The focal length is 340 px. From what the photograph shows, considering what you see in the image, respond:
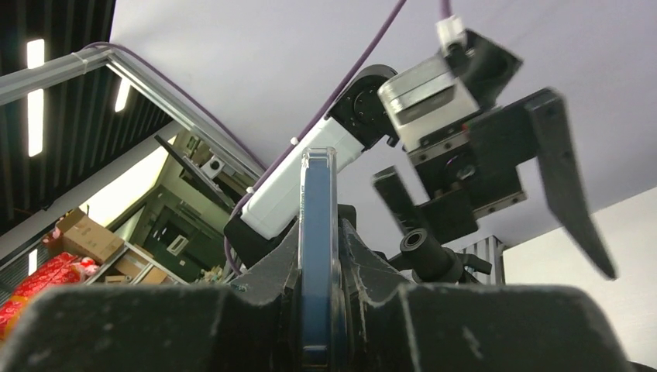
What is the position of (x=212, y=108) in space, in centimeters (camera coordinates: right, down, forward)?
(-26.7, -18.3, 78.1)

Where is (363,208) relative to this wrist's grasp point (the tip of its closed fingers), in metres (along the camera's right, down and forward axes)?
(0.091, 0.035, 0.660)

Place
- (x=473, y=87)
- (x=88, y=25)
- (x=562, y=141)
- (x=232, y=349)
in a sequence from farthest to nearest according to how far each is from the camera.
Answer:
(x=88, y=25)
(x=473, y=87)
(x=562, y=141)
(x=232, y=349)

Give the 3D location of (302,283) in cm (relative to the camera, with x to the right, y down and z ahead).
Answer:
(-0.6, 2.4, 8.5)

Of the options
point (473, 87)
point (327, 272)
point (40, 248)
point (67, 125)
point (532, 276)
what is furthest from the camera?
point (40, 248)

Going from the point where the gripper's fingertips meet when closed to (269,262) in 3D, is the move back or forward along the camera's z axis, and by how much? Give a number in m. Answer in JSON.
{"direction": "back", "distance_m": 0.056}

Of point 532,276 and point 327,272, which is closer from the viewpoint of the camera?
point 327,272

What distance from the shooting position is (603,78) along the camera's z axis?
489mm

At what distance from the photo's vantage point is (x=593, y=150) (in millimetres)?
555

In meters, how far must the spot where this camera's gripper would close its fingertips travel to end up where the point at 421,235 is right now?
0.13

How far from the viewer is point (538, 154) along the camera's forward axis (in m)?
0.24

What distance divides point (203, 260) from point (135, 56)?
396.3 centimetres

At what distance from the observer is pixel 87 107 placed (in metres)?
2.97

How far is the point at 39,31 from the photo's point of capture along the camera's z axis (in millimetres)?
2032

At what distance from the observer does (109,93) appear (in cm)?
310.5

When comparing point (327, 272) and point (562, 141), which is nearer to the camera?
point (327, 272)

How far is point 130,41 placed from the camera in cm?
73.9

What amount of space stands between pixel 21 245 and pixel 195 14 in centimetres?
376.7

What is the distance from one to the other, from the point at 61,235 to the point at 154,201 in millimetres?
1185

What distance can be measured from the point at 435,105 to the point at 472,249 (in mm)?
599

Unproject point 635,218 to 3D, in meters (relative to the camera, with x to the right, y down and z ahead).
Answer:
(0.462, 0.046, 0.497)

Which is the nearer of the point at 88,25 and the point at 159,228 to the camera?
the point at 88,25

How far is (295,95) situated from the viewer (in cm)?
68.1

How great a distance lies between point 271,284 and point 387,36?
555 mm

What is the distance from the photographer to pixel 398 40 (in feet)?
1.80

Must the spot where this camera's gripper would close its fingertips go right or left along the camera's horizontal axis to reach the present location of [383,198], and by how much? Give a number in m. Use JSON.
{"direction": "right", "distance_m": 0.044}

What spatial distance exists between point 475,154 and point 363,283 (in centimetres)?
20.6
